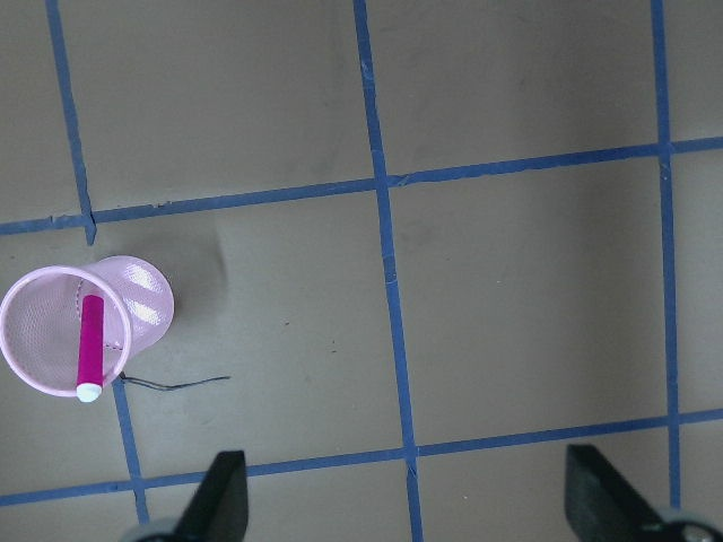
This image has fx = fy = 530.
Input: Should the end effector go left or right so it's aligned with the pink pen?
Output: The pink pen? left.
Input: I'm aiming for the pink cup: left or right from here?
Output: Pretty sure it's left.
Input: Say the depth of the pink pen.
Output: I'd estimate 13.4 inches.
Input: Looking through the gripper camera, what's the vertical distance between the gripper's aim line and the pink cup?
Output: Just 0.3 inches up.
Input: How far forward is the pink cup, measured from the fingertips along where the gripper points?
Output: About 8.8 inches.
